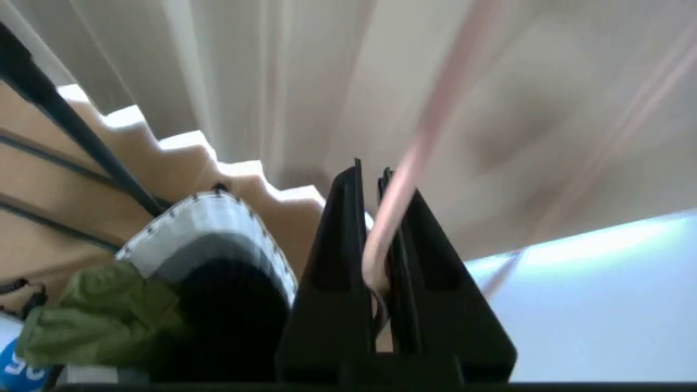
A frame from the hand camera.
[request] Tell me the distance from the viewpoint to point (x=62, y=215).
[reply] 35.0 in
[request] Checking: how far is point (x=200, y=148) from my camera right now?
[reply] 39.4 in
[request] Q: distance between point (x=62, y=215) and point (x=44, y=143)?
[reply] 8.2 in
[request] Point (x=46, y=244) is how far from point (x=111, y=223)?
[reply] 5.9 in
